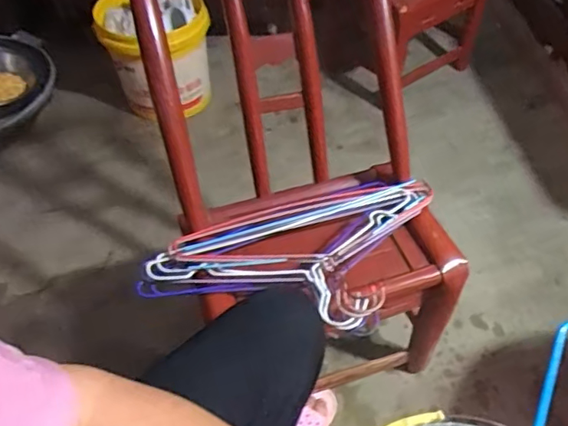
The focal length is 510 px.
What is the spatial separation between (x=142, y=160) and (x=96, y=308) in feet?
1.49

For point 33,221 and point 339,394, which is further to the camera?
point 33,221

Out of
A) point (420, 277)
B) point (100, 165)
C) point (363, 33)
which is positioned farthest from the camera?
point (363, 33)

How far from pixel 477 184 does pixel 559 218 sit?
20.3 centimetres

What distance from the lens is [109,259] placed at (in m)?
1.14

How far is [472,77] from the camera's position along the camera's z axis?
58.35 inches

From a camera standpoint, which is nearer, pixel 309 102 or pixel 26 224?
pixel 309 102

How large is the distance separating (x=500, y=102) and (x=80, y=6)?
126.9 cm

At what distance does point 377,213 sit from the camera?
764mm

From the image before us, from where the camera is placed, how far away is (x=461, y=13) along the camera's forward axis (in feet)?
4.49

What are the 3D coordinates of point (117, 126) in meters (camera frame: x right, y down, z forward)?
(-0.419, -0.221, 1.355)

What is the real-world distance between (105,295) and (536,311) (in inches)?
33.64

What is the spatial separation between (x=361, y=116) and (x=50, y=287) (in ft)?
2.89

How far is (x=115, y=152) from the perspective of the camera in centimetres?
129.5

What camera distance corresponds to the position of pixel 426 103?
143.1 cm

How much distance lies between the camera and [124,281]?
3.331 ft

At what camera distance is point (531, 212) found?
3.830ft

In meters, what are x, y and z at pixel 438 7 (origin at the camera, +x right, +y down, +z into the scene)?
(0.399, -0.527, 1.300)

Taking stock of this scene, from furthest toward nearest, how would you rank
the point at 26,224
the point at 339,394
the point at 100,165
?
the point at 100,165 → the point at 26,224 → the point at 339,394

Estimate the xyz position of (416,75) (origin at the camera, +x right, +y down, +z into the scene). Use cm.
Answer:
(39.1, -40.0, 147.9)

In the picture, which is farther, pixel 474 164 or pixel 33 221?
pixel 474 164

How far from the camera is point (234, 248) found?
2.442 ft

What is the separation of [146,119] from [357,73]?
2.044 ft
